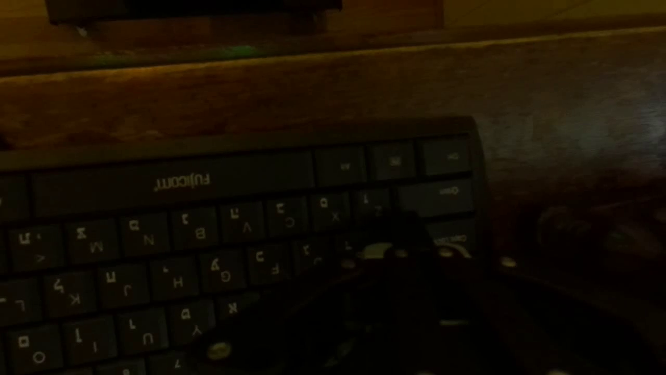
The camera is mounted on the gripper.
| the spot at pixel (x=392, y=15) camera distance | 113.5 cm |
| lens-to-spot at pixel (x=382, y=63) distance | 18.5 cm |
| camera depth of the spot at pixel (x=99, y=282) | 15.0 cm |
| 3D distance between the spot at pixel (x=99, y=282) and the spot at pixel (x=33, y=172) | 4.9 cm |
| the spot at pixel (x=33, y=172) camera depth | 14.6 cm |
